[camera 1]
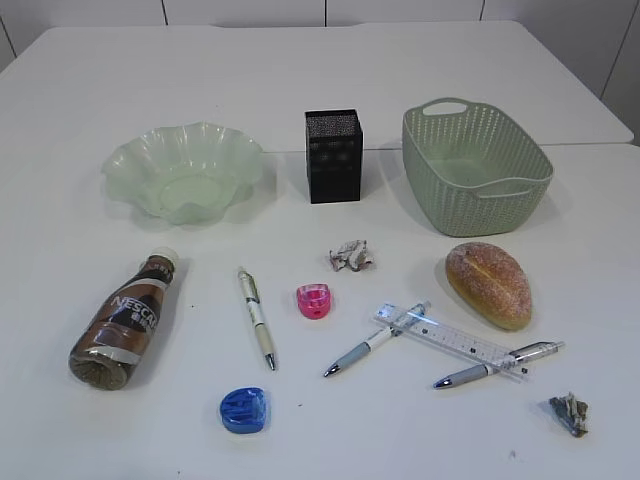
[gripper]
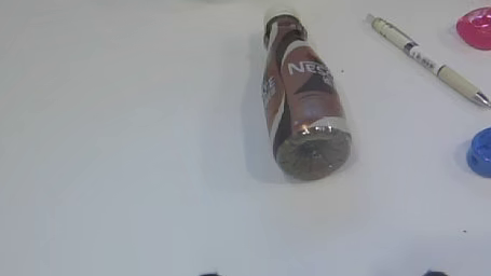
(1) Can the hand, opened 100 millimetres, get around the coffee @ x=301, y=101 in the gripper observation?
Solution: Yes.
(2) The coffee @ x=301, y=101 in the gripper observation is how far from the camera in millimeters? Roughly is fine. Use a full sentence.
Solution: The coffee @ x=301, y=101 in the gripper observation is at a depth of 369 millimetres.
